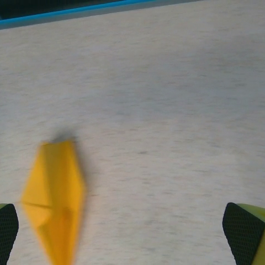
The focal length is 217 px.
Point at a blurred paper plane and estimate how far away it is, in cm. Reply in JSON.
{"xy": [56, 193], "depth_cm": 29.8}
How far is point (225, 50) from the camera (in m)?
0.354
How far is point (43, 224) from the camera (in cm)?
28.4
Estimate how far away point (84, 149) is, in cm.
33.5
